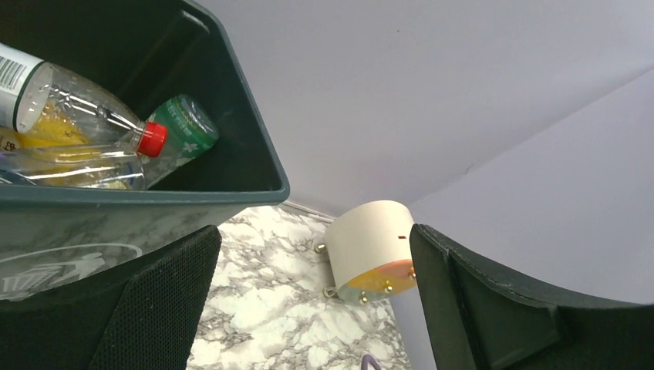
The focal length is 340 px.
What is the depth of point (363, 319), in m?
0.92
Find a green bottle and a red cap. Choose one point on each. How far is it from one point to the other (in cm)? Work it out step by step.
Green bottle: pixel (180, 113), depth ≈ 33.8 cm
Red cap: pixel (155, 132), depth ≈ 31.2 cm
Difference across the image ≈ 2.7 cm
Depth difference = 33.8 - 31.2 = 2.6 cm
Total distance = sqrt(difference across the image^2 + depth difference^2) = sqrt(2.7^2 + 2.6^2) = 3.7 cm
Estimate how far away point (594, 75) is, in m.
0.78
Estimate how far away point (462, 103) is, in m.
0.76
